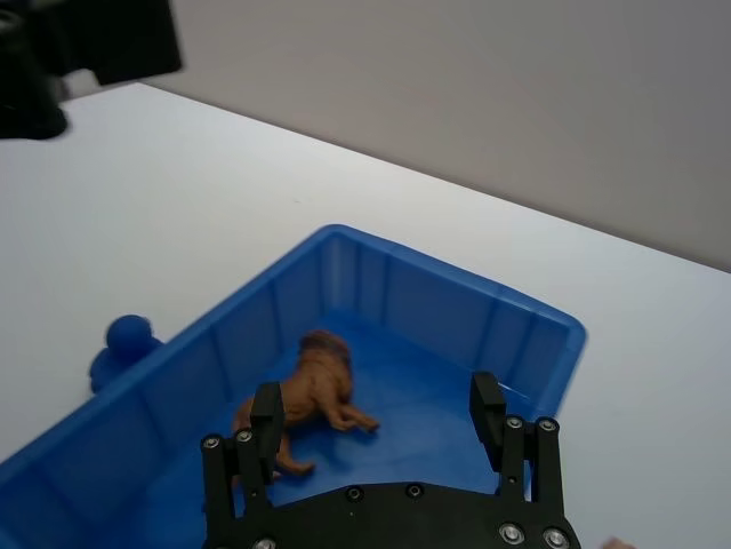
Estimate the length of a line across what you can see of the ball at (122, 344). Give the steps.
Actual span: about 4.5 cm
Edges: (89, 369), (150, 324)
Span in pixels = sqrt((150 - 89)^2 + (369 - 324)^2) = 76 px
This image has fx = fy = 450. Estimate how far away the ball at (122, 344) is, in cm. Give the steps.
Depth = focal length * actual span / span in pixels = 450 * 4.5 / 76 = 26.6 cm
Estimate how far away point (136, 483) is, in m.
0.233
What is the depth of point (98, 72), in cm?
8.8
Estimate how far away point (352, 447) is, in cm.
26.5
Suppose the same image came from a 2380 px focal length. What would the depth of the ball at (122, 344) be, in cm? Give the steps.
Depth = focal length * actual span / span in pixels = 2380 * 4.5 / 76 = 140.9 cm
